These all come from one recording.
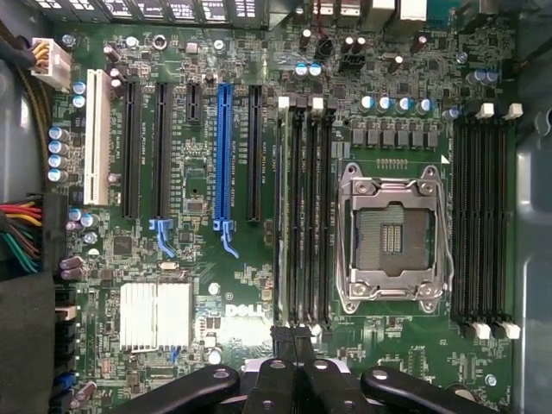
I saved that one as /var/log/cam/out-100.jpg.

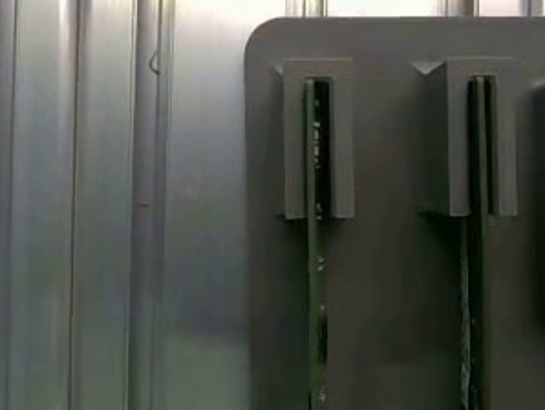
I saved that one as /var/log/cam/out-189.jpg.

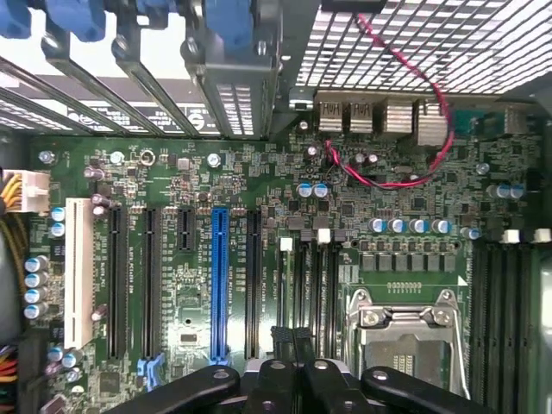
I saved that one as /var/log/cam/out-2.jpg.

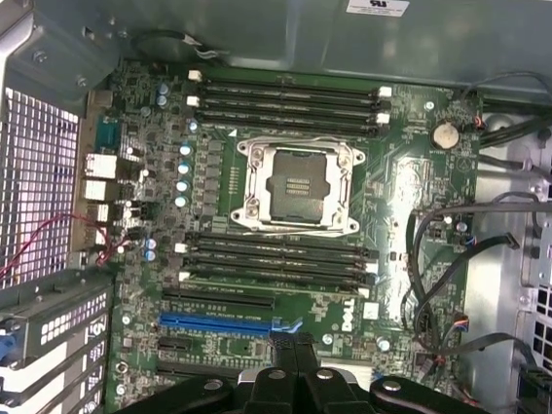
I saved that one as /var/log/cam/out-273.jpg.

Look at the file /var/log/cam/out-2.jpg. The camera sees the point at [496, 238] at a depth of 20.2 cm.
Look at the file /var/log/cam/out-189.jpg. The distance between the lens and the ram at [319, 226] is 16.5 cm.
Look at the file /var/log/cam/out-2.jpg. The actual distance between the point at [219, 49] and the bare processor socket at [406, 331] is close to 19.1 cm.
